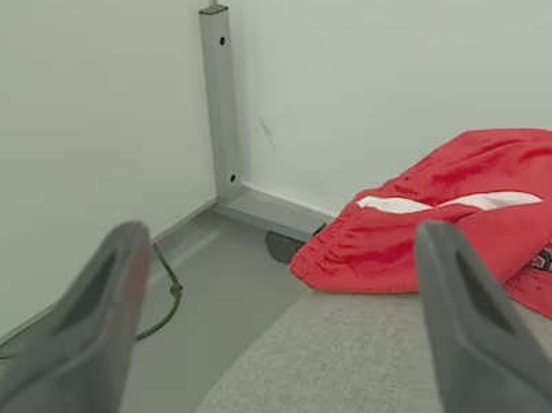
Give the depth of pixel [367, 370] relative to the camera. Roughly 13.8 inches from the viewpoint.
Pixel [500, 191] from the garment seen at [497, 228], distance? I'd say 2.4 inches.
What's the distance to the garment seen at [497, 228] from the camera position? Roughly 14.8 inches from the viewpoint.
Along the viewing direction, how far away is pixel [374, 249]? About 16.6 inches.
